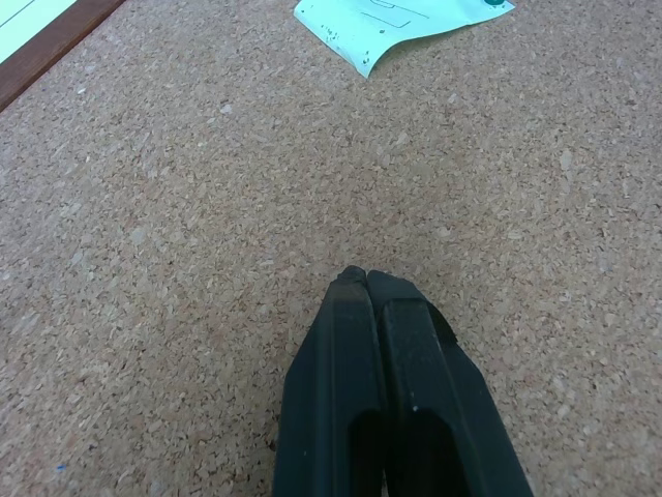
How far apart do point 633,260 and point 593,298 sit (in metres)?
0.017

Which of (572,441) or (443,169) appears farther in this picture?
(443,169)

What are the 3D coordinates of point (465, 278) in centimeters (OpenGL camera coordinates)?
(3.5, -0.7, -10.6)

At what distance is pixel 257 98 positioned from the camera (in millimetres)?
142

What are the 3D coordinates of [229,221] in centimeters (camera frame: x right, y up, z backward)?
(-3.0, 0.9, -11.9)

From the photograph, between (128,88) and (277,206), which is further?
(128,88)

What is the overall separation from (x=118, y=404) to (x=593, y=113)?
16.2cm

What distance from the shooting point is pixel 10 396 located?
0.098 m

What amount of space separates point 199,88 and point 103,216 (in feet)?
0.191

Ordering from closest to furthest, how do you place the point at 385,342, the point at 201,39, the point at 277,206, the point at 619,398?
the point at 385,342, the point at 619,398, the point at 277,206, the point at 201,39

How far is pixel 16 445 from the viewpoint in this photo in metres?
0.093

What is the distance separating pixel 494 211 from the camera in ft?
0.377

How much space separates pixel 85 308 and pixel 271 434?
0.200 feet

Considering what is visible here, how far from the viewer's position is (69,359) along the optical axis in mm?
102

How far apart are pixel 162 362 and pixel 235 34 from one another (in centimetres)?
12.9

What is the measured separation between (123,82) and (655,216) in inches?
7.10

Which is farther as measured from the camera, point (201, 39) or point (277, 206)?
point (201, 39)

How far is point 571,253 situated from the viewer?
0.108m

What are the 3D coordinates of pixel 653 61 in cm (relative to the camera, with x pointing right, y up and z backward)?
(11.2, 6.6, -14.0)

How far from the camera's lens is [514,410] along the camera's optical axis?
9.0cm

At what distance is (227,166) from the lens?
0.128 meters

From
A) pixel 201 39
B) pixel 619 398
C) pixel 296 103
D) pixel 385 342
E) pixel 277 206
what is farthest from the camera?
pixel 201 39

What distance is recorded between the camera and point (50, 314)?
0.108 metres
